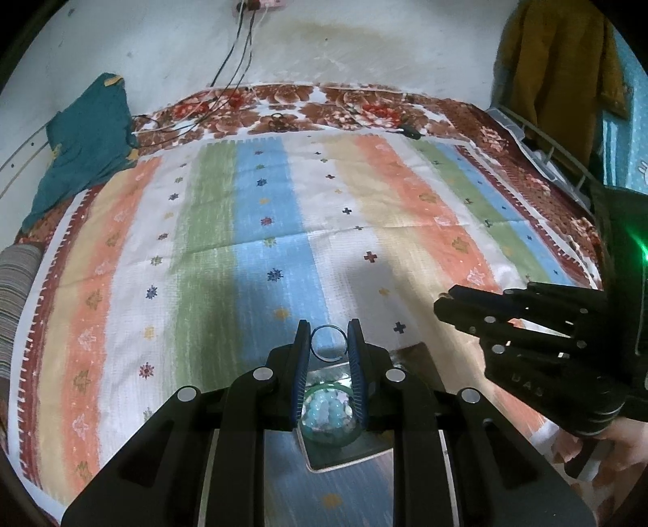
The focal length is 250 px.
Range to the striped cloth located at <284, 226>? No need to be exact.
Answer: 16 in.
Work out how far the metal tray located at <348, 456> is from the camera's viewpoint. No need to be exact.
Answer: 8 in.
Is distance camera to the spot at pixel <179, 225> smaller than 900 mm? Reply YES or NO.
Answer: YES.
